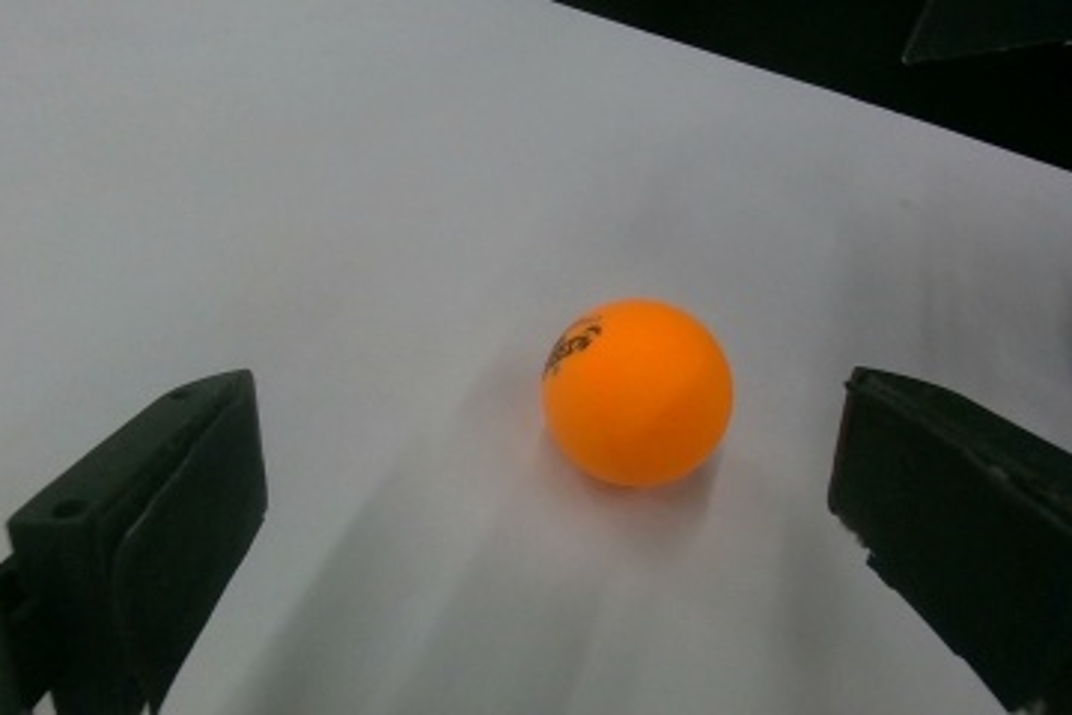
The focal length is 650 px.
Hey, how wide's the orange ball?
1.5 in
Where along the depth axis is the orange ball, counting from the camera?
4.9 in
